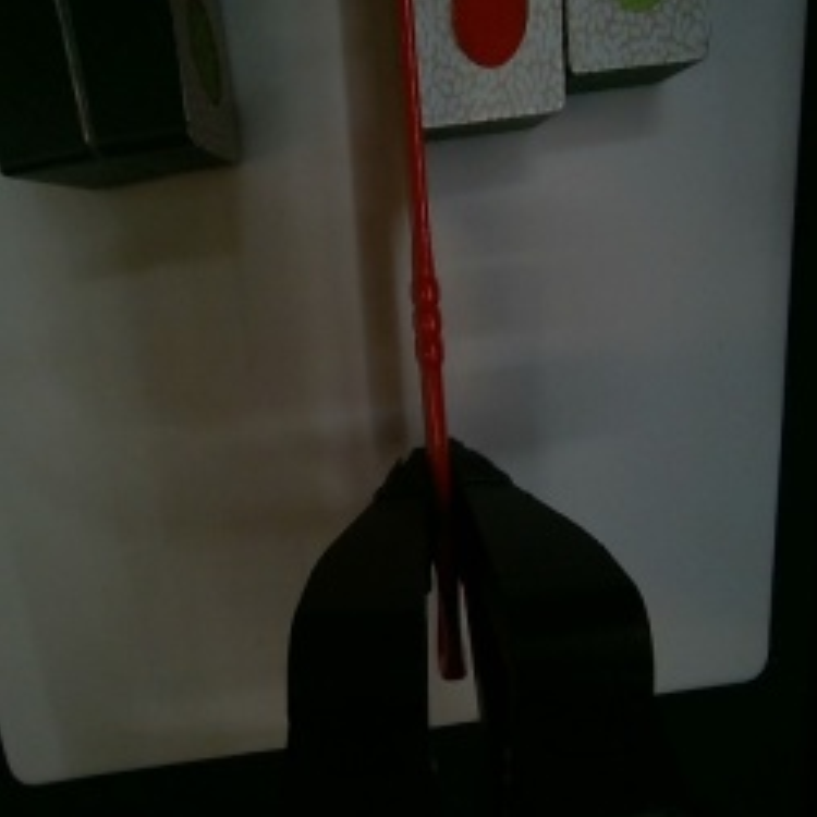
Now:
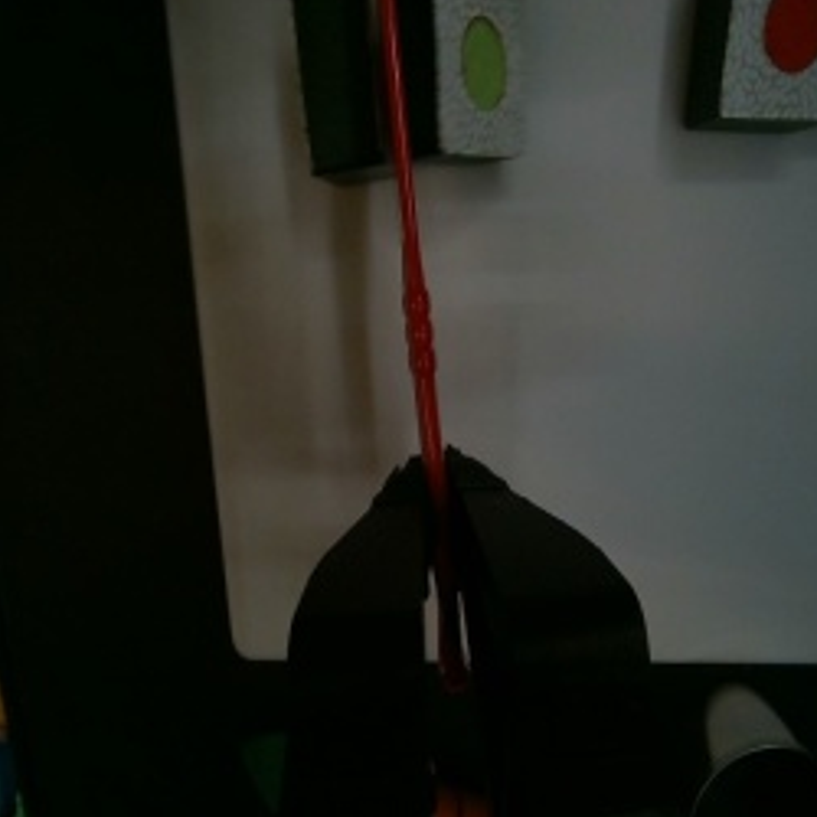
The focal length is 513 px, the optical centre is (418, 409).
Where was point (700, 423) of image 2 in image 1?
[510, 458]
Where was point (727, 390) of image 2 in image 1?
[535, 419]
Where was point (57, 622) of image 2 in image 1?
out of view
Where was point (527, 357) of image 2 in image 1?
[306, 406]
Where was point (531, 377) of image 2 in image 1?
[313, 428]
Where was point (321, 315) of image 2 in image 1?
[59, 382]
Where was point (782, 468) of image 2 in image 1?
[605, 497]
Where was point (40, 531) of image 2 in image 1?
out of view
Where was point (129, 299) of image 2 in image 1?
out of view
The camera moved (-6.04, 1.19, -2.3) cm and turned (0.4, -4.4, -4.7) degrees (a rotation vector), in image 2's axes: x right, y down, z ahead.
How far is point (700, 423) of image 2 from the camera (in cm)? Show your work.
Same point in image 1: (510, 458)
Lens distortion: small, but non-square pixels can throw off triangulation
Depth by eye ≈ 18.0 cm
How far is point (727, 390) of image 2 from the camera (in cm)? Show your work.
Same point in image 1: (535, 419)
Lens distortion: small
Without the rotation = (535, 419) rotated by (-0.4, 4.4, 4.7) degrees = (576, 434)
Disparity in x = 576 - 727 = -151 px
Pixels from centre = 576 - 418 = 158 px
Depth = (focal length × move right - pixels from centre × move ahead) / disparity = (513 × (-6.04) - 158 × (-2.3)) / (-151) = (-3098.52 - (-363.4)) / (-151) = -2735.12 / (-151) = 18.1 cm
